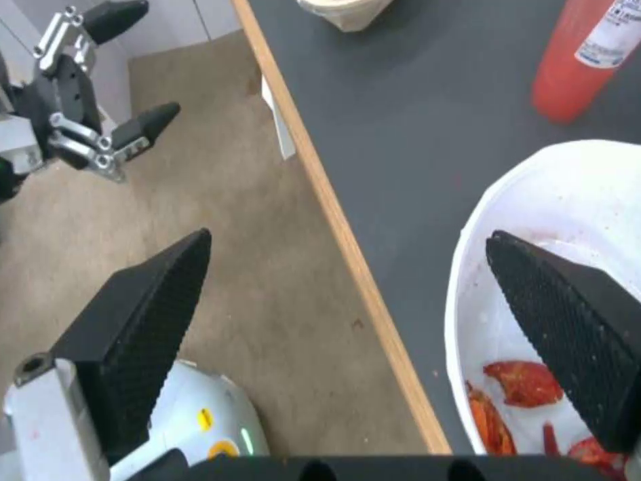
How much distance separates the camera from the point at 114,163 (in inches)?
11.28

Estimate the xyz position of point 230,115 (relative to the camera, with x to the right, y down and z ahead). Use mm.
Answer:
(-384, -399, 1396)

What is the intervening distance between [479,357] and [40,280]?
159.3 centimetres

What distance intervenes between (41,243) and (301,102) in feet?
4.762

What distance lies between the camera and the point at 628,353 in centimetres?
6.7

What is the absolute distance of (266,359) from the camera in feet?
3.593

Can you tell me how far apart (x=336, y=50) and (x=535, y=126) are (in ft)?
0.805

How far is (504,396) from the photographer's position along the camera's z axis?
290mm

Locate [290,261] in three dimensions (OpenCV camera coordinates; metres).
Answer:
(-0.106, 0.056, 1.175)

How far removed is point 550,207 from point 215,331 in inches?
41.66

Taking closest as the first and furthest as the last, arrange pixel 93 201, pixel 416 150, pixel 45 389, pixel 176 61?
pixel 45 389, pixel 416 150, pixel 93 201, pixel 176 61

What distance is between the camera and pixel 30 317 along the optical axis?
1.249m

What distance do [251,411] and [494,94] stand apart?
32.91 inches

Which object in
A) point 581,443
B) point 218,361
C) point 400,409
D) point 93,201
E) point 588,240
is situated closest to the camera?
point 581,443

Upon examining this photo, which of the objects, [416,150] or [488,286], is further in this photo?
[416,150]

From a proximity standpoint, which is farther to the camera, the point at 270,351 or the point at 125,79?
the point at 125,79

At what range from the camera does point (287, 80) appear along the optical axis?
1.386ft

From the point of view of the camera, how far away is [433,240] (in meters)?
0.339

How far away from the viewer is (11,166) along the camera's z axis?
0.284m

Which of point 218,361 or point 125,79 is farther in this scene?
point 125,79

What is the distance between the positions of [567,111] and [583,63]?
58 mm

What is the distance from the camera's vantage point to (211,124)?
1395 mm

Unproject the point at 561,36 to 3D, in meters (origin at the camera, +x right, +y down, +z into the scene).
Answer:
(0.223, -0.142, 0.300)
